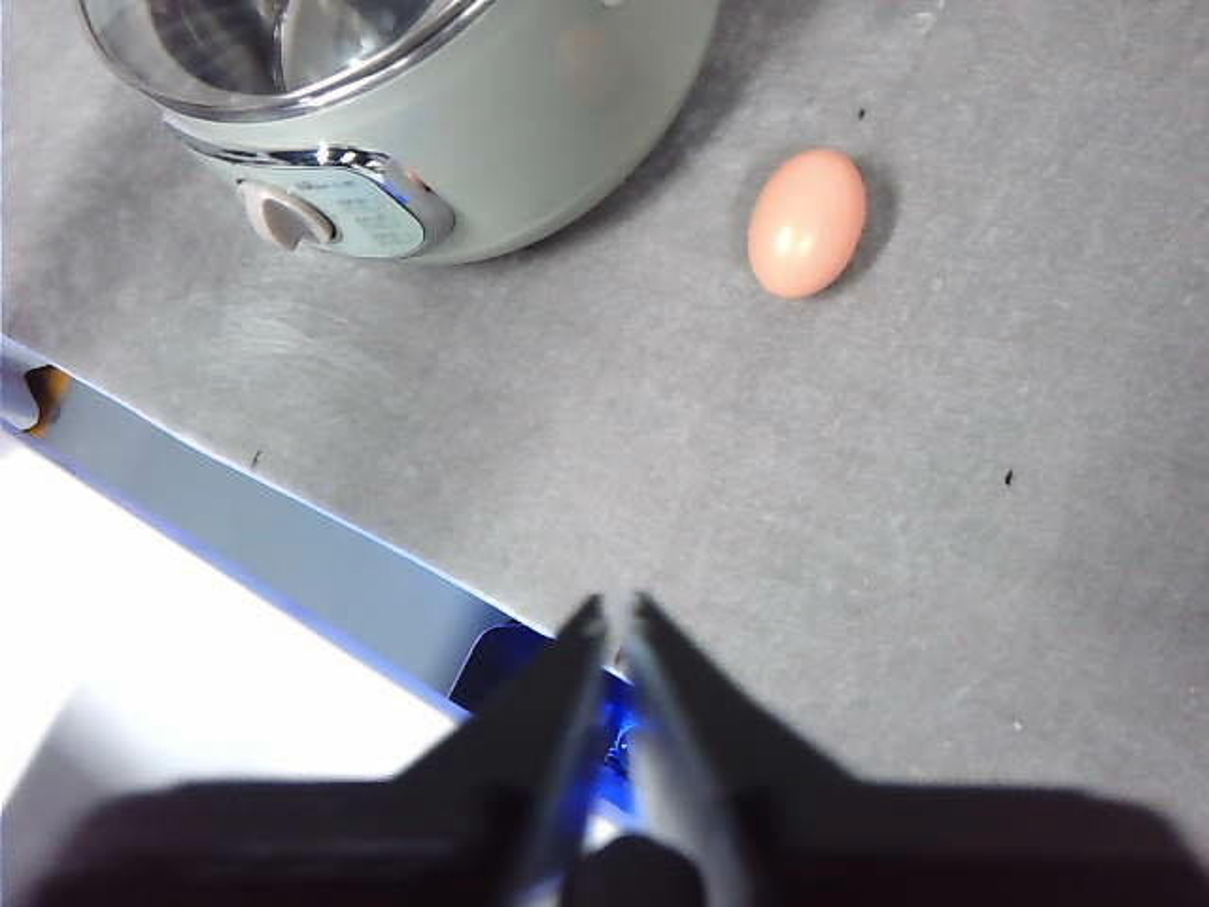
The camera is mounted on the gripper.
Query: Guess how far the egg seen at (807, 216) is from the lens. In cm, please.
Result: Relative to the camera, the egg seen at (807, 216) sits at a depth of 32.2 cm.
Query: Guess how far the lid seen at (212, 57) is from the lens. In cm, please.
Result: Relative to the camera, the lid seen at (212, 57) sits at a depth of 36.5 cm.
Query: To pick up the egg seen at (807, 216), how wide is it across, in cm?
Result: A grasp on the egg seen at (807, 216) requires a jaw opening of about 4.1 cm.
